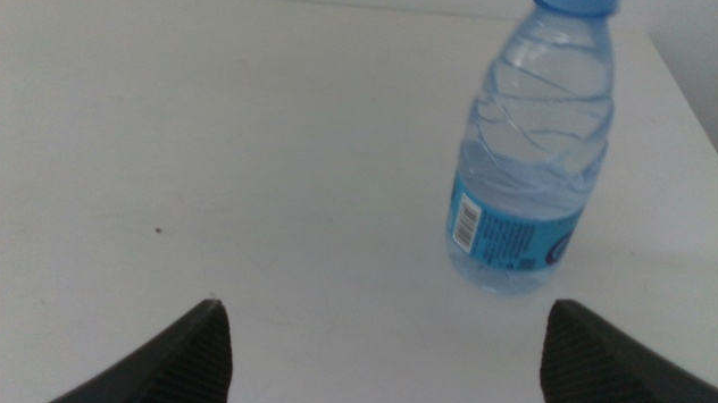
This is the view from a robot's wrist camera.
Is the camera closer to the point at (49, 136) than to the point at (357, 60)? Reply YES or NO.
YES
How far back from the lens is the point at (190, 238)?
approx. 29.9 cm
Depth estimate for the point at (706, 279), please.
approx. 28.7 cm
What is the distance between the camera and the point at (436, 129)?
approx. 39.4 cm
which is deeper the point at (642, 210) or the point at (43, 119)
the point at (43, 119)
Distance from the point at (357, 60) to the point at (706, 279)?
approx. 31.9 cm
